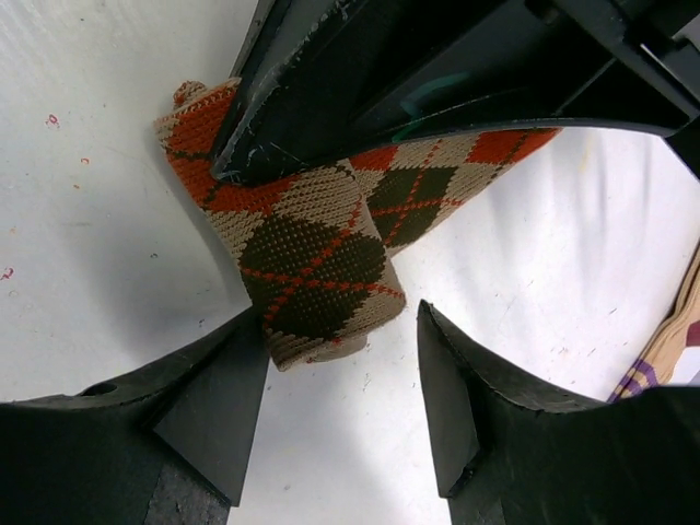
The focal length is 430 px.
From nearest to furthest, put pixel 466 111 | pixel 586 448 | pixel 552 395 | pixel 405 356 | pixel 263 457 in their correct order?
pixel 586 448 → pixel 552 395 → pixel 466 111 → pixel 263 457 → pixel 405 356

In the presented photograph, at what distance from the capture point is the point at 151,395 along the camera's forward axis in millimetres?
71

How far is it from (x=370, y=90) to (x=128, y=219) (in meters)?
0.08

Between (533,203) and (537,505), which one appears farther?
(533,203)

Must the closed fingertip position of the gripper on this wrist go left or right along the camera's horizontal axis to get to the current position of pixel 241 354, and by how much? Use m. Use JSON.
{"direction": "left", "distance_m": 0.025}

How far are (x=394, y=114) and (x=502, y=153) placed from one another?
0.11 metres

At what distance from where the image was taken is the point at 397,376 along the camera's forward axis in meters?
0.22

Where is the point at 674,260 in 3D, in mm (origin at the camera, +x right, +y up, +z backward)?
(279, 0, -376)

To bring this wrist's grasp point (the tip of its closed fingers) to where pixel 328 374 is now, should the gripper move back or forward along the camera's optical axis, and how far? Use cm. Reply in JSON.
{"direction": "forward", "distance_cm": 4.2}

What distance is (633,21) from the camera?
79mm

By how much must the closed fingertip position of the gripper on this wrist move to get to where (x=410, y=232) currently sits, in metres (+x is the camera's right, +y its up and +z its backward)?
(0.027, 0.030, -0.030)

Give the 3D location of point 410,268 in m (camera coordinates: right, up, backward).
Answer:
(0.024, -0.004, -0.198)

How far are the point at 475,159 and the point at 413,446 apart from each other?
165 mm

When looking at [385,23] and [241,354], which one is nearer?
[385,23]

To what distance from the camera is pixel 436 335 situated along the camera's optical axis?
11.2cm

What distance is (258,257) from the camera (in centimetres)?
12.3

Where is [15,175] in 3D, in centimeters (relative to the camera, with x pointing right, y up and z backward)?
(-8.7, 2.2, -10.8)

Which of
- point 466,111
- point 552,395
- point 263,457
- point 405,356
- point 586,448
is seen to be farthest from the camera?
point 405,356

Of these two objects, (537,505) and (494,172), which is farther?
(494,172)

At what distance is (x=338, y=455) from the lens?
214 mm

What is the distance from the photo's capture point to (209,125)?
0.352 feet

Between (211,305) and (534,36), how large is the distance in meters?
0.12

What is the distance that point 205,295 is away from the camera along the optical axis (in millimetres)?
147

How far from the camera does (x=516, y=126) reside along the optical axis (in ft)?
0.34

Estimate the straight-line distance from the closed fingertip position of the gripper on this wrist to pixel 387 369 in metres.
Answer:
0.07

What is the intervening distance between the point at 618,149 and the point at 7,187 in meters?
0.30

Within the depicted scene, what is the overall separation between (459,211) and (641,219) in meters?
0.19
